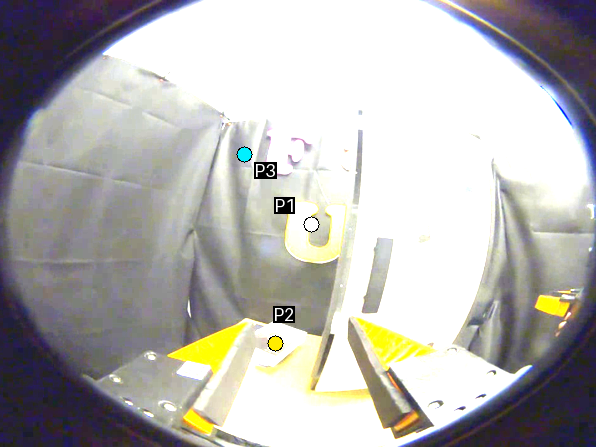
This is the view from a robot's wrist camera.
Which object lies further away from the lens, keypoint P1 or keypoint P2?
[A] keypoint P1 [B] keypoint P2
A
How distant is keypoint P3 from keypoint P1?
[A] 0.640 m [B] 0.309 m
A
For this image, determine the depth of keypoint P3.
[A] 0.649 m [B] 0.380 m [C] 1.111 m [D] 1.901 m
C
